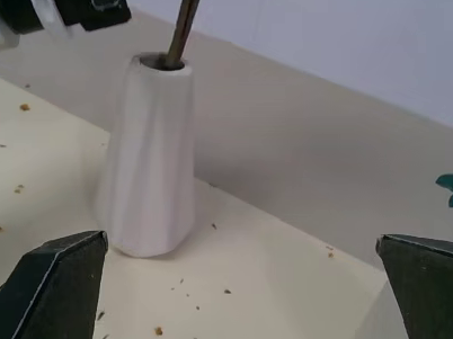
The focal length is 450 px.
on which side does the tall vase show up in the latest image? left
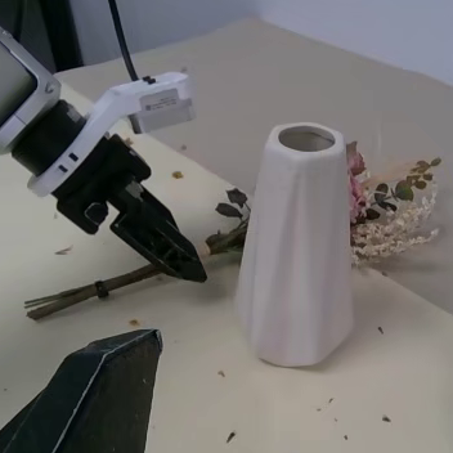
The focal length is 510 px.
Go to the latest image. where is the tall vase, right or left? right
